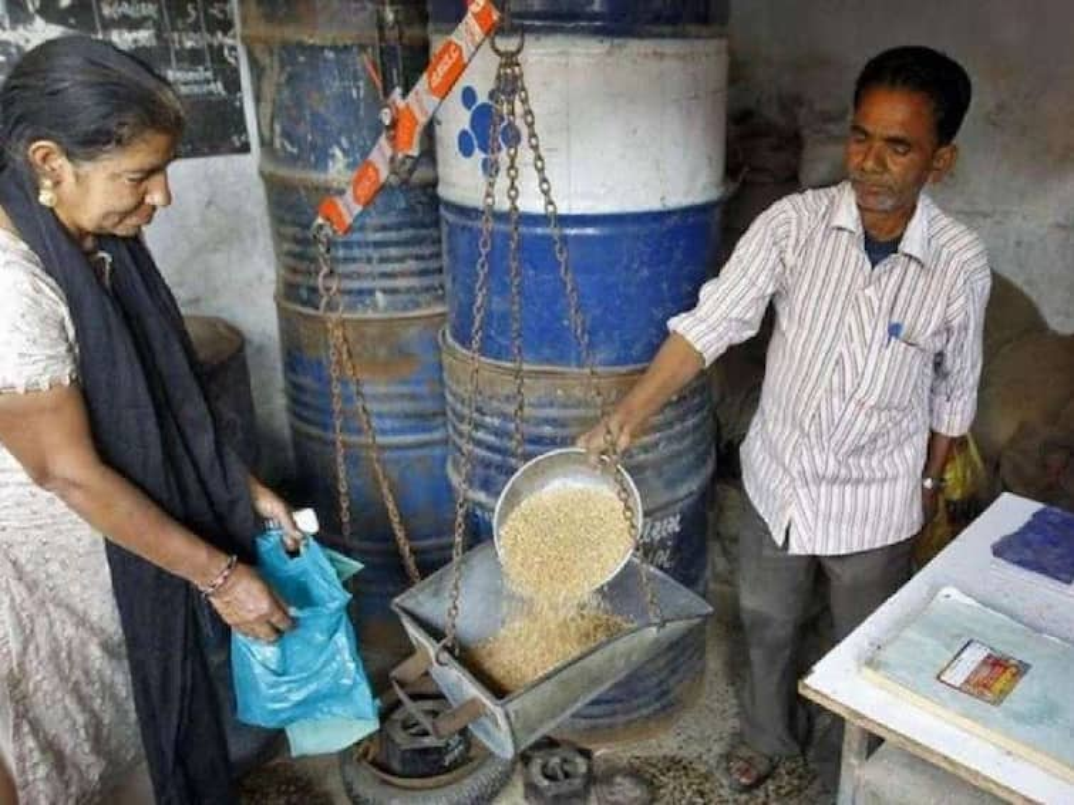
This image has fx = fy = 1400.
(1) Which one is physically bigger: the pile of grain at <539, 642>, or the metal chain at <475, 347>? Tell me briefly.
Solution: Probably the metal chain.
(2) What size is the blue plastic bag along its longest edge, in m? Answer in a sentence.
Solution: I'd put the blue plastic bag at 0.42 metres.
(3) Please estimate the real-world length of the man, taking its longest visible dimension. I need it in m. Answer in a sentence.
Solution: It comes to about 1.45 metres.
(4) In the real world, how wide is the blue barrel at <598, 188>, in m? Tell me briefly.
Solution: Roughly 0.60 metres.
